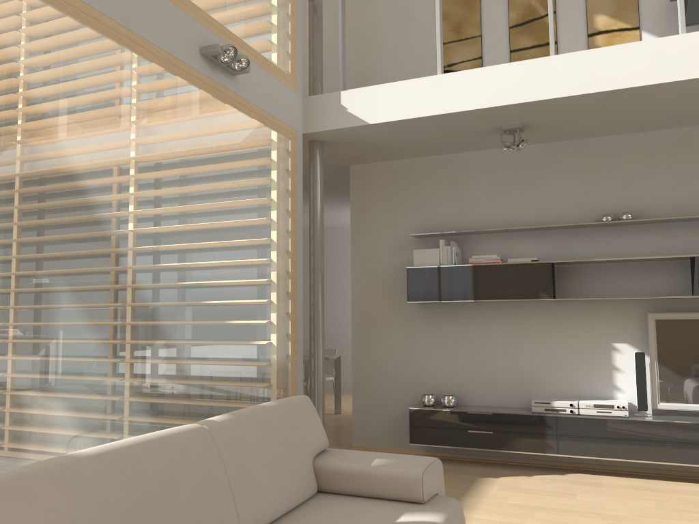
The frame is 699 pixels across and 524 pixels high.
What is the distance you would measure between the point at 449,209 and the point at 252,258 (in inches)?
83.6

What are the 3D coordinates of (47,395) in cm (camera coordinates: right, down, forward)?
(-127, 56, 254)

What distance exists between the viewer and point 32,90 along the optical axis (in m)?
2.54

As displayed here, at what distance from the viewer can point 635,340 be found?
4793 millimetres

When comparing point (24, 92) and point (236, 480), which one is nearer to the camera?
point (236, 480)

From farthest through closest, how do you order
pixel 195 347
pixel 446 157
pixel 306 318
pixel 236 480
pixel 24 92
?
pixel 306 318 → pixel 446 157 → pixel 195 347 → pixel 24 92 → pixel 236 480

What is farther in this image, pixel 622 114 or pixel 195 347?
pixel 622 114

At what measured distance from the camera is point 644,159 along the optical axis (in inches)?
192

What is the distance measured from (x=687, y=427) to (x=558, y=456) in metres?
0.93

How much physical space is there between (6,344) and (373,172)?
12.9 feet

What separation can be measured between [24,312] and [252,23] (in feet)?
8.66

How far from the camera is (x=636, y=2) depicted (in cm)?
498

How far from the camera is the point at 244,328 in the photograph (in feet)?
13.0

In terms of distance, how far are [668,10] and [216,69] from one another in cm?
368

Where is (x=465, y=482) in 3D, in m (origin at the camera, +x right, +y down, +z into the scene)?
(0.86, 1.64, 4.49)

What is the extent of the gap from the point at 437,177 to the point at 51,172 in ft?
11.8

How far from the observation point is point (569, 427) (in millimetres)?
4647

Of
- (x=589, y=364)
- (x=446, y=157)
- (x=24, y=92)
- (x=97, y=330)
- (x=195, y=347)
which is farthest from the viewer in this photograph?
(x=446, y=157)

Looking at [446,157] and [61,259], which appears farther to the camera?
[446,157]

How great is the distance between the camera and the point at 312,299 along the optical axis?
491 centimetres

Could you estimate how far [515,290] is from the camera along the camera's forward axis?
16.0ft

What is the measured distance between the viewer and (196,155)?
3558 millimetres

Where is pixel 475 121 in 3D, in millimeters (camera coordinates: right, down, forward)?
(957, -1066, 4598)
